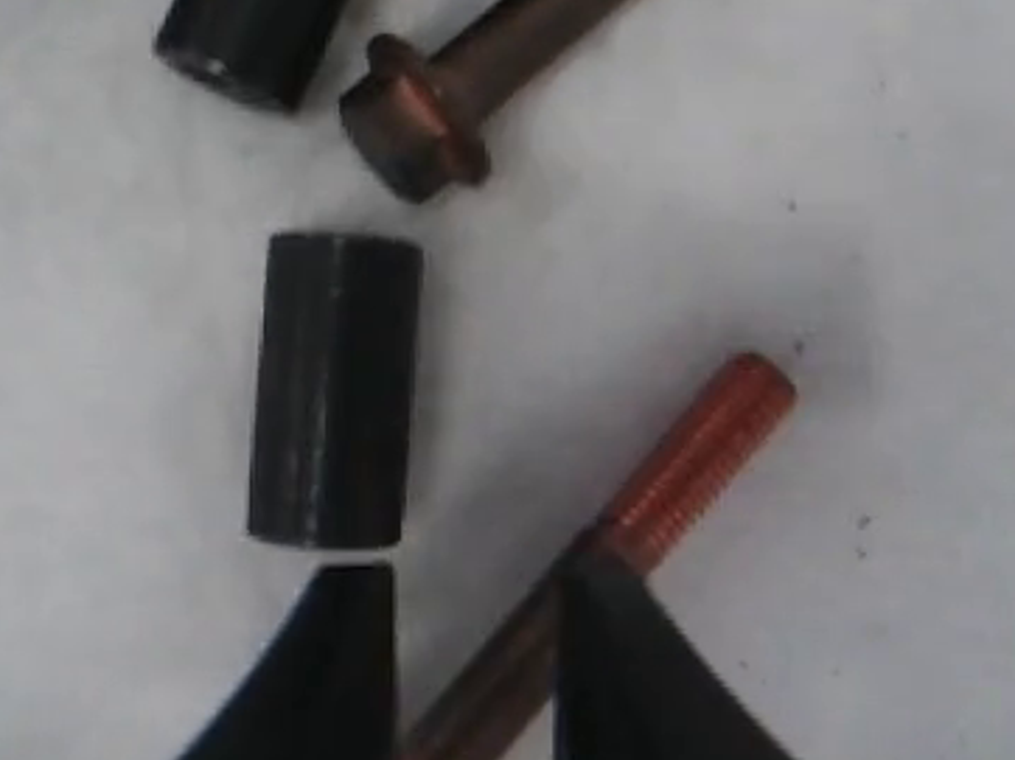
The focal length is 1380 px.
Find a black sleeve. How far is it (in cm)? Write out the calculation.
Position in the image: (329, 388)
Opposite edges: (255, 387), (412, 400)
Span in pixels = √((412 - 255)² + (400 - 387)²) = 158 px
Real span ≈ 1.7 cm
Depth = focal length · real span / span in pixels = 1380 · 1.7 / 158 = 14.8 cm
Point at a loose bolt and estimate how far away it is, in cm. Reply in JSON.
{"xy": [674, 478], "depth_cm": 16.3}
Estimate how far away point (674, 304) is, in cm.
17.1
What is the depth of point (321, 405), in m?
0.150
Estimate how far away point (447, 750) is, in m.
0.159
